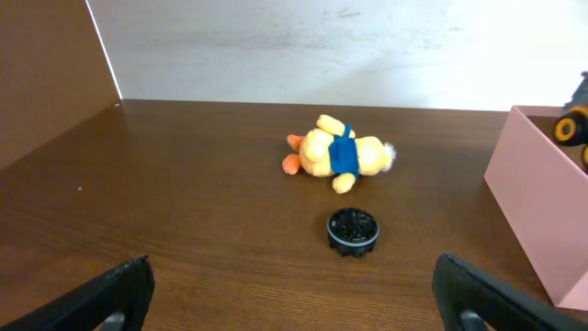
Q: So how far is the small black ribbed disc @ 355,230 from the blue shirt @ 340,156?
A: approx 105 millimetres
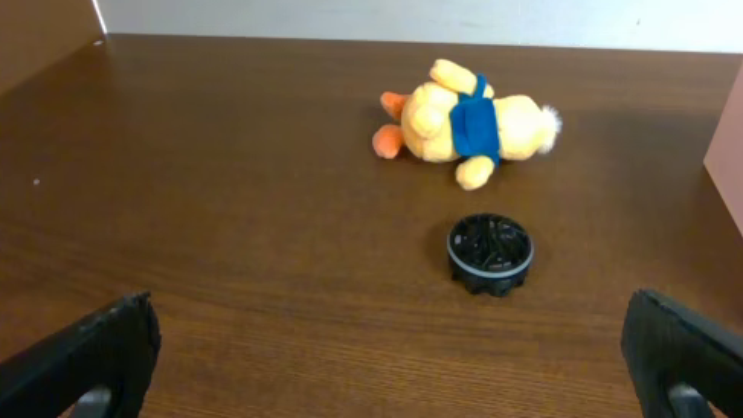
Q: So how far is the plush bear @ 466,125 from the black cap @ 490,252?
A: approx 108 millimetres
